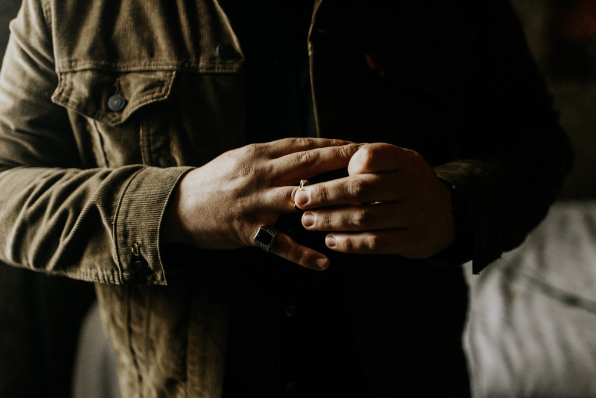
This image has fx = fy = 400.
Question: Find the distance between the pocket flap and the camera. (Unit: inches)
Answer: ~14.9 inches

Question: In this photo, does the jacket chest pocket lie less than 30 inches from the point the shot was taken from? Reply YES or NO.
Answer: YES

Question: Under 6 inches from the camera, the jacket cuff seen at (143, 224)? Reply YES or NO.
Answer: NO

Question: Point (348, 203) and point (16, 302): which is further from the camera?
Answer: point (16, 302)

